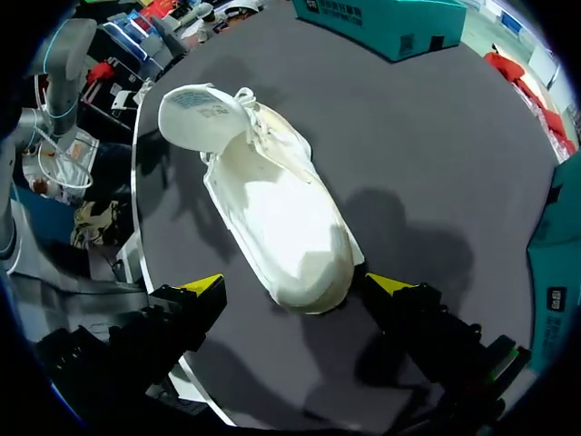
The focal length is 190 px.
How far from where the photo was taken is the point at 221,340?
0.227m

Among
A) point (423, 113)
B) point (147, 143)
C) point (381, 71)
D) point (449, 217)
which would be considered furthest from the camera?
point (147, 143)

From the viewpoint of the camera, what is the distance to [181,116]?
11.2 cm

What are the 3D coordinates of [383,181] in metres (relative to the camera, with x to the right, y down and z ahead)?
(0.110, -0.034, 0.212)

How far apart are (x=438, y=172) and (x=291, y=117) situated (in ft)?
0.728

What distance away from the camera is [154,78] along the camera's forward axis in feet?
7.252

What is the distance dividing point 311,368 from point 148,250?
1.197ft

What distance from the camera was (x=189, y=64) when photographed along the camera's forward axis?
17.92 inches

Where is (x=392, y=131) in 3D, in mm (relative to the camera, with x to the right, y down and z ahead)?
(136, -106, 220)

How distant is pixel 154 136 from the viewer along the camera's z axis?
0.388 m

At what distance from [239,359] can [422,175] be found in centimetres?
35.8

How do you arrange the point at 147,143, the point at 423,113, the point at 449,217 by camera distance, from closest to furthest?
the point at 449,217, the point at 423,113, the point at 147,143

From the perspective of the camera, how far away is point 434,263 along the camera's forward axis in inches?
6.87

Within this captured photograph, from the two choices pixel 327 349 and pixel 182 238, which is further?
pixel 182 238

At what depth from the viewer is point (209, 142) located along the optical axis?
0.477 feet

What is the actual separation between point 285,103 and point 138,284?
2.784ft

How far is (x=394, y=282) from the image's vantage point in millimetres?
89

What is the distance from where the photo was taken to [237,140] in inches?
6.16

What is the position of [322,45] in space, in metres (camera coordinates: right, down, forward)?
(0.064, -0.346, 0.294)

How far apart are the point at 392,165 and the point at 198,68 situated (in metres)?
0.590

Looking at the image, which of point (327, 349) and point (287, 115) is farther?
point (287, 115)

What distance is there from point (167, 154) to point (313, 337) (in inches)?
17.02

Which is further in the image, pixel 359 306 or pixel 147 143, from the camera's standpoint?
pixel 147 143
